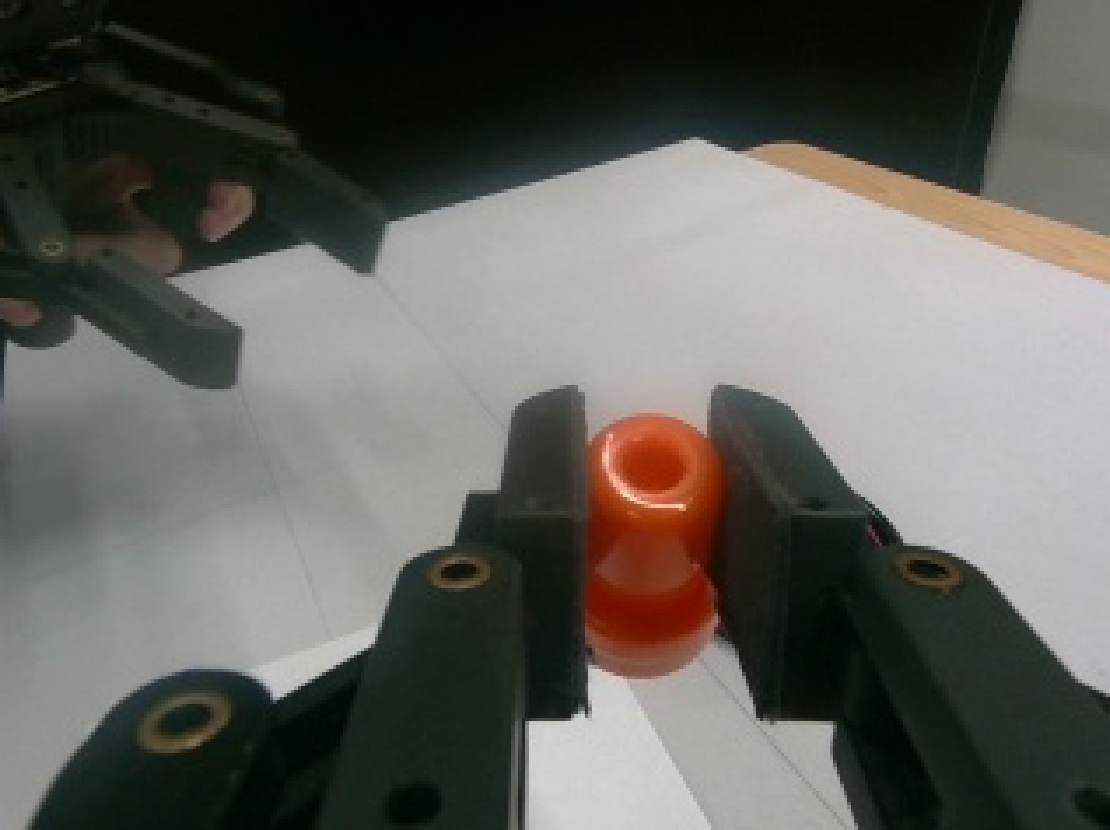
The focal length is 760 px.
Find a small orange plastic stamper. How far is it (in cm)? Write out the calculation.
Pixel: (649, 457)
Opposite edges: (651, 674), (657, 415)
Apparent size = √((657 - 651)² + (674 - 415)²) = 259 px
True size ≈ 3.3 cm
Distance = focal length · true size / apparent size = 760 · 3.3 / 259 = 9.7 cm
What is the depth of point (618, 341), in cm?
37.1
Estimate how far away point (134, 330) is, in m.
0.184
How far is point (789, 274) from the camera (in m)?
0.411
